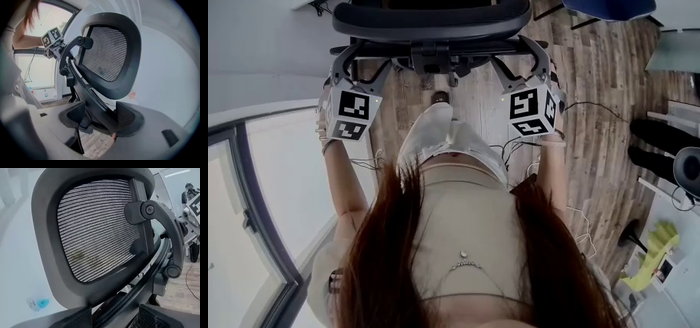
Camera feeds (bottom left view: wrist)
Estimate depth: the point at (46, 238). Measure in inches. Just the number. 3.6
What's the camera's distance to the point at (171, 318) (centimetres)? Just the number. 2.9
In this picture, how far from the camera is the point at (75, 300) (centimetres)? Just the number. 8.4
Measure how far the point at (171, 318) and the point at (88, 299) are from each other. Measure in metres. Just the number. 0.090
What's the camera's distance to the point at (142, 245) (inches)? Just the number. 4.7
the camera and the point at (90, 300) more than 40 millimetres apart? yes
